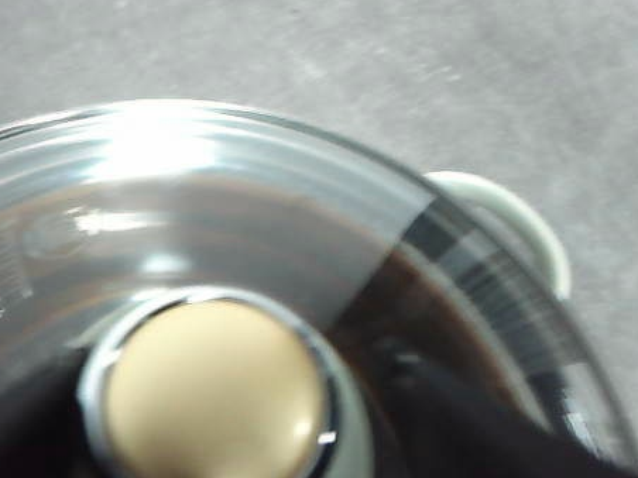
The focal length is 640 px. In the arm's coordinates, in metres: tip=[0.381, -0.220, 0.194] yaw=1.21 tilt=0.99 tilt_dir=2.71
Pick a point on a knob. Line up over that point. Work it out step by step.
Knob: pixel (215, 405)
Going straight down, the gripper lands at: (235, 361)
Offset right in the picture ≈ -0.005 m
Offset up in the picture ≈ -0.015 m
Picture right, in the arm's axes = (cos(yaw), sin(yaw)) = (cos(1.21), sin(1.21)) = (0.353, 0.936)
Picture up, in the arm's axes = (-sin(yaw), cos(yaw)) = (-0.936, 0.353)
Move = offset right · picture right + offset up · picture up = -0.005 · (0.353, 0.936) + (-0.015) · (-0.936, 0.353) = (0.012, -0.010) m
Target = tip + move = (0.381, -0.220) + (0.012, -0.010) = (0.393, -0.230) m
Length of the move = √(0.012² + (-0.010)²) = 0.016 m
Lined up already (within 0.02 m)? 0.016 < 0.02, so yes
